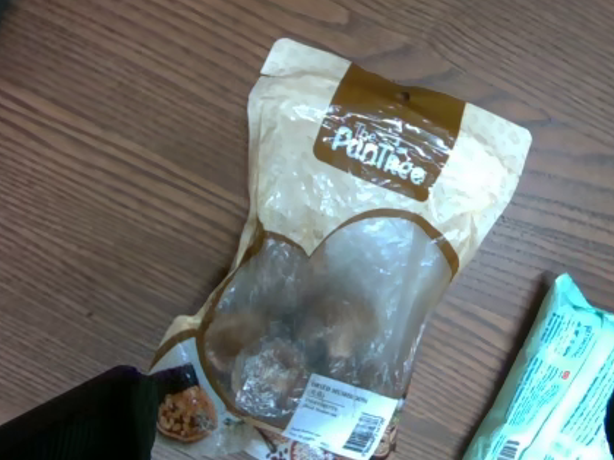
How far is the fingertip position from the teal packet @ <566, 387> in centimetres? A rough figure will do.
The distance from the fingertips to the teal packet @ <566, 387> is 20 centimeters.

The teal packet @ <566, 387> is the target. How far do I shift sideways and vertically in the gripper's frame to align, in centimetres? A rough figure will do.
The sideways and vertical offset from the gripper's axis to the teal packet @ <566, 387> is 10 centimeters right and 12 centimeters down.

